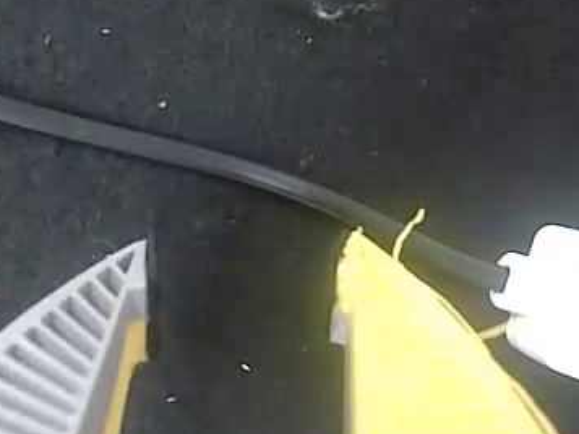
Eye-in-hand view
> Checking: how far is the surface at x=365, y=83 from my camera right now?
15.3 centimeters
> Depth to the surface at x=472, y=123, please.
15.8 centimeters
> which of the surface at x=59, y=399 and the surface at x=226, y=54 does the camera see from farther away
the surface at x=226, y=54
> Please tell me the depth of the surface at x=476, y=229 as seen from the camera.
16.0 centimeters
